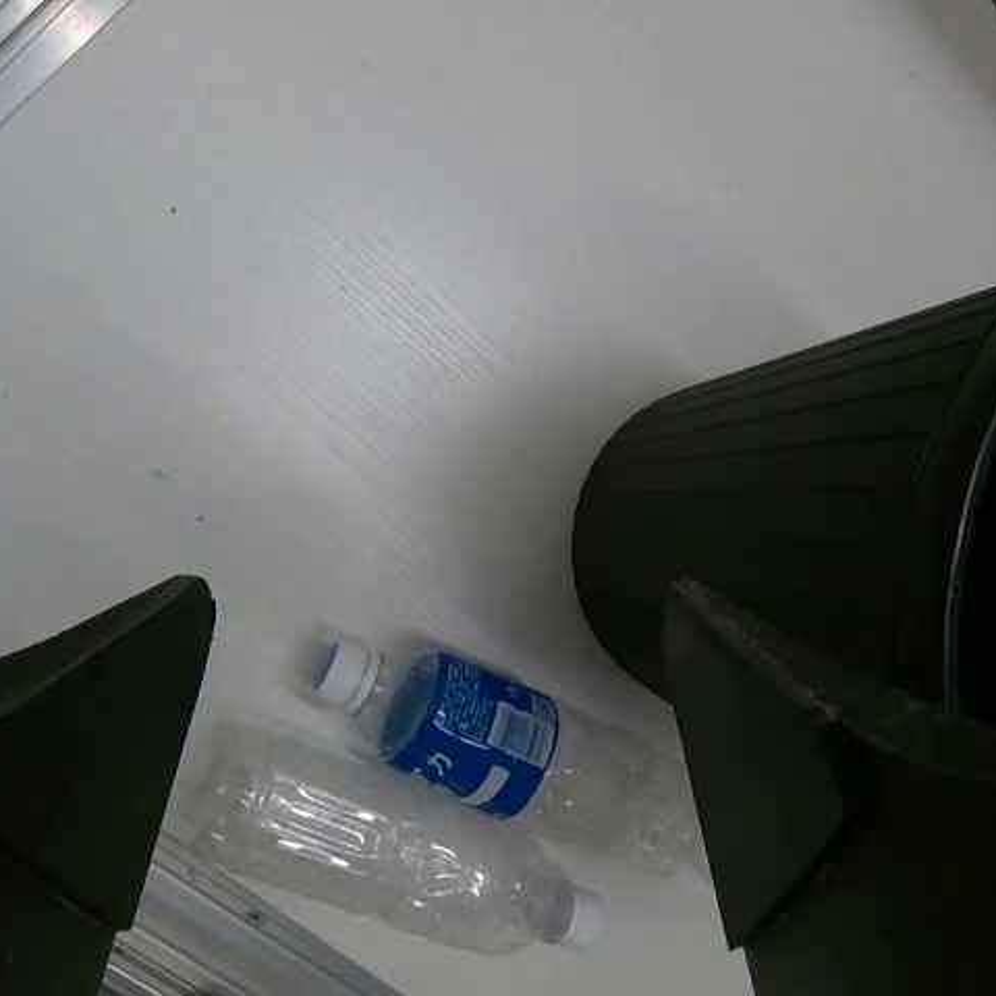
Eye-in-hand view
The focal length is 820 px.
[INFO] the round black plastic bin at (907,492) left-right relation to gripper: Right
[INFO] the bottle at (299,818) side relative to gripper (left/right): Left
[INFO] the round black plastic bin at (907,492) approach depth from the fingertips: 0.052 meters
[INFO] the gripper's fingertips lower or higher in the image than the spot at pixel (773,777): Higher
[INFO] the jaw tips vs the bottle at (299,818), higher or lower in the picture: Higher
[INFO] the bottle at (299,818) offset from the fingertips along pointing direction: 0.039 meters
